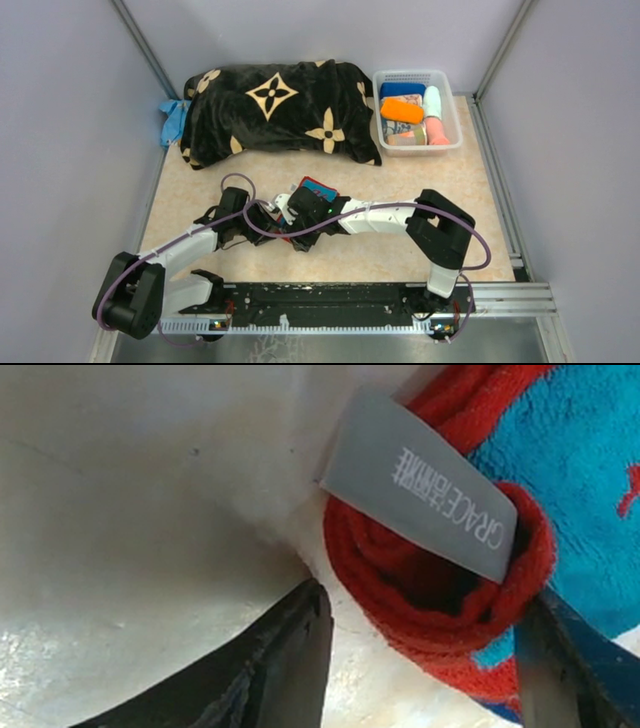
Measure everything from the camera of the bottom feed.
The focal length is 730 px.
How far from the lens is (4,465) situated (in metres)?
0.10

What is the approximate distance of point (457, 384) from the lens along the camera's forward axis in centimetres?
12.5

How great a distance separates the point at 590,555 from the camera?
17.8 cm

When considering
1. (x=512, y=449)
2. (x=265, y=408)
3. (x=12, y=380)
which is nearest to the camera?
(x=12, y=380)

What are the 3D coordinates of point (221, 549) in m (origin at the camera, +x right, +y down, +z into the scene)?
(-0.017, 0.000, 0.131)

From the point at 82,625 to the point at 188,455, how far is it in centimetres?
3.4

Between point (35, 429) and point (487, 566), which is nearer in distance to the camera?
point (35, 429)

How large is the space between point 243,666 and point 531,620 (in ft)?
0.17

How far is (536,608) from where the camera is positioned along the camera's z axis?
4.87 inches

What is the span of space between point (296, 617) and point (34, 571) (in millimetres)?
39

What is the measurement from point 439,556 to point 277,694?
0.166ft

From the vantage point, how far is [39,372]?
0.309ft

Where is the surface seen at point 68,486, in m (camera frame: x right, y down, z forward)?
(-0.035, -0.009, 0.107)

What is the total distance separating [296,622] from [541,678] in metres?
0.04

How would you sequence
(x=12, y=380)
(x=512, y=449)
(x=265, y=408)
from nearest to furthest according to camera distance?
(x=12, y=380) → (x=265, y=408) → (x=512, y=449)

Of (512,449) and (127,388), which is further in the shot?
(512,449)

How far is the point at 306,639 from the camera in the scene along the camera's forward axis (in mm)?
125

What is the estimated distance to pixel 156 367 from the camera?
10.2 centimetres

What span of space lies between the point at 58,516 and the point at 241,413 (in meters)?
0.03

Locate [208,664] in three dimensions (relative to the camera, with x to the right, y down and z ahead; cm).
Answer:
(-1.5, 1.6, 10.2)

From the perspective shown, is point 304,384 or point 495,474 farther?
point 495,474

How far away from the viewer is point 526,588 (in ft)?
0.45

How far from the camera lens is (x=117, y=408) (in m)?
0.10
